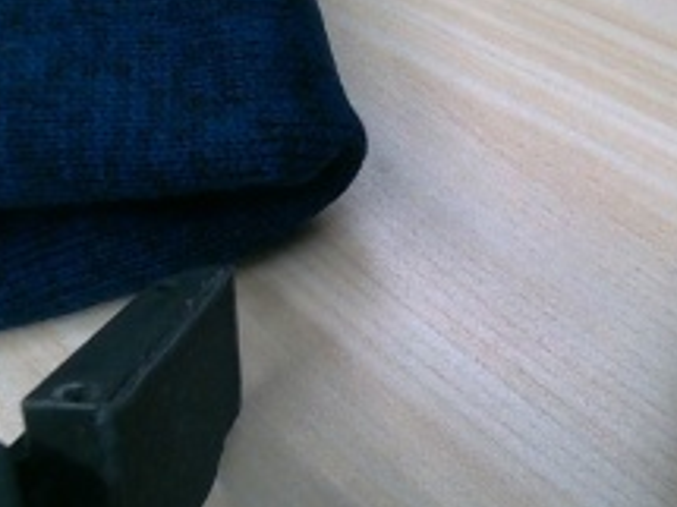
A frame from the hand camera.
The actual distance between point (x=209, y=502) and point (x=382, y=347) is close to 1.4 inches.
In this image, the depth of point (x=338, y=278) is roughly 4.7 inches.
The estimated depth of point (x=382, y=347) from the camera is 4.4 inches.
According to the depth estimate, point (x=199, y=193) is 4.0 inches from the camera.
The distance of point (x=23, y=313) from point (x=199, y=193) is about 1.2 inches.
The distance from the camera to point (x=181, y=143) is 4.5 inches.
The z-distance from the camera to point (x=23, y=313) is 4.1 inches.
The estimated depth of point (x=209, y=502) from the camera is 4.1 inches.
